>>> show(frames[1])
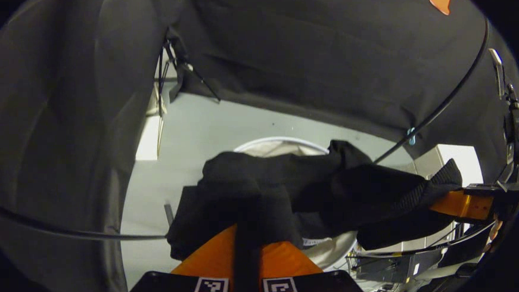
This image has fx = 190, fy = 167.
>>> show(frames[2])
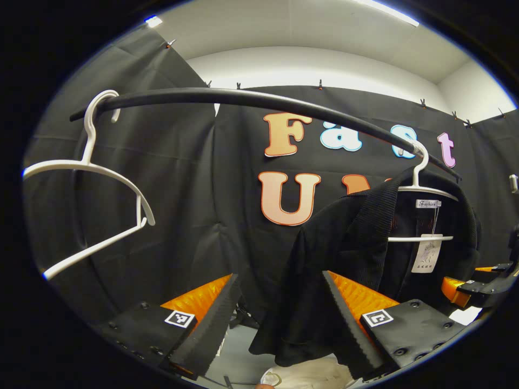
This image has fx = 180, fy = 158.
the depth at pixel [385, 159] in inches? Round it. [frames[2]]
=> 31 inches
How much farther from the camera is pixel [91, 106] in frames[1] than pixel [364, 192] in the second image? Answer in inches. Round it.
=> 9 inches
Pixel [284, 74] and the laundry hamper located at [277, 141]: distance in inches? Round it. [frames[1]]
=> 24 inches
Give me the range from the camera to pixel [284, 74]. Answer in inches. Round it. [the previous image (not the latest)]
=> 37 inches
